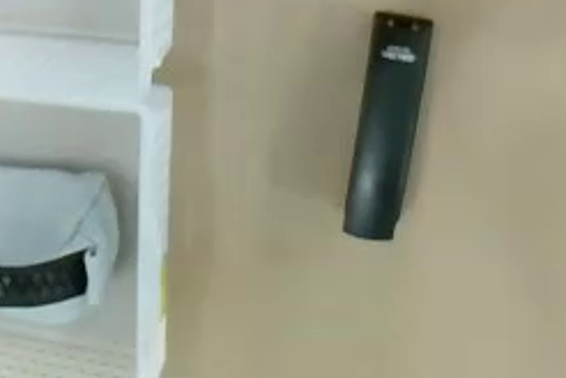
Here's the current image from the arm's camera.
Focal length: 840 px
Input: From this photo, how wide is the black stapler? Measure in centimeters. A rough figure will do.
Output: Close to 3 centimeters.
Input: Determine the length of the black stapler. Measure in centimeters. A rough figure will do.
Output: I'd say 12 centimeters.
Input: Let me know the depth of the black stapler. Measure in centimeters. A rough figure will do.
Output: I'd estimate 42 centimeters.
